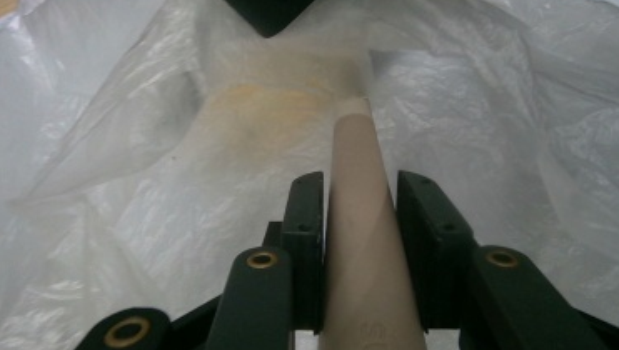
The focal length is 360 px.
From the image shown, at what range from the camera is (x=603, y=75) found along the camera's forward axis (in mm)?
222

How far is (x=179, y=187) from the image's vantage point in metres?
0.196

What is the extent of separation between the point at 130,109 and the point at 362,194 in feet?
0.595

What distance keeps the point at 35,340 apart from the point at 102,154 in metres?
0.097

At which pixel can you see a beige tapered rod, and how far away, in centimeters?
(362, 264), 7.5 centimeters

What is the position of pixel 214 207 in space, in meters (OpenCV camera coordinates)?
(-0.049, 0.017, 0.189)

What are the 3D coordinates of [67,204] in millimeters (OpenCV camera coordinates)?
(-126, 15, 192)

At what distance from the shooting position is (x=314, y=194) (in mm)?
92

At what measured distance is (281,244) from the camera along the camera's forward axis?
75 millimetres

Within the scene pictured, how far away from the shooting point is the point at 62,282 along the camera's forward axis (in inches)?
6.70

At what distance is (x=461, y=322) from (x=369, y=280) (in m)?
0.021

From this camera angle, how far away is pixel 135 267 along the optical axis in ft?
0.566

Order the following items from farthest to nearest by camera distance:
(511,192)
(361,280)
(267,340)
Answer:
(511,192) → (361,280) → (267,340)

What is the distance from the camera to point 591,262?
162 millimetres

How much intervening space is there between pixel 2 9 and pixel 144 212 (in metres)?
0.276

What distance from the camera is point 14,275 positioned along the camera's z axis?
6.81 inches

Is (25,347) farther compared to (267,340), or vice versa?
(25,347)

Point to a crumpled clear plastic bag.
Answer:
(137, 189)

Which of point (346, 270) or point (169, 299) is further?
point (169, 299)
